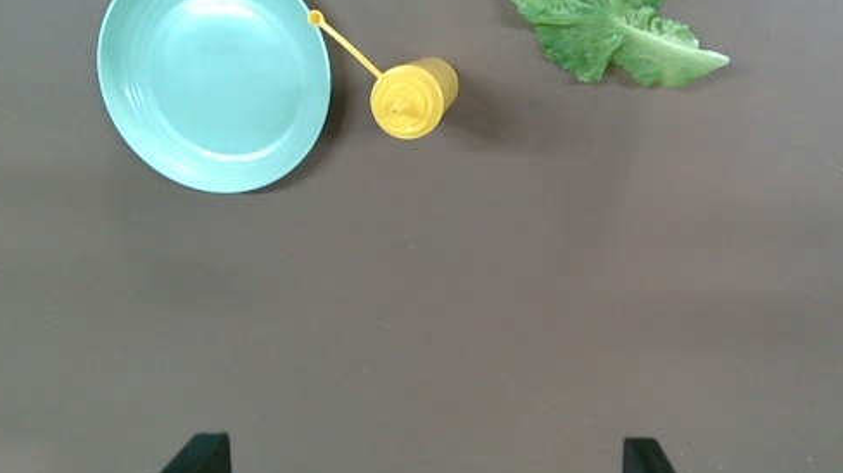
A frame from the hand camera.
Loading items starting from the right side of the image, is the ruffled green lettuce leaf loaded after or before the yellow mustard bottle near (411, 97)?
Answer:
before
Looking at a transparency of this image from its reverse side, is the ruffled green lettuce leaf to the left or right?
Answer:
left
With a gradient filter shading the upper part of the frame, which of the yellow mustard bottle near (411, 97) or the ruffled green lettuce leaf receives heavier shading?
Answer:
the ruffled green lettuce leaf
Suppose the photo is turned upside down. Does the ruffled green lettuce leaf end up nearer the top than the yellow mustard bottle near (411, 97)?
Answer:
no
